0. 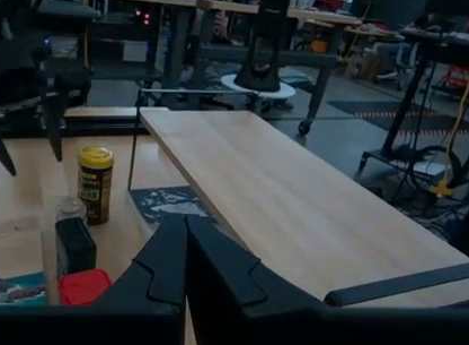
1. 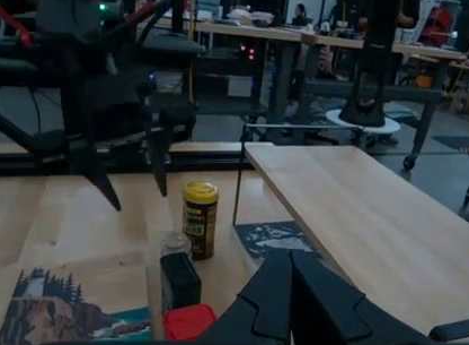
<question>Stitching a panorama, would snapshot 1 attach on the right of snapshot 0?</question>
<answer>No.</answer>
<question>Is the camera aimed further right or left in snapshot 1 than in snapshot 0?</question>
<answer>Left.</answer>
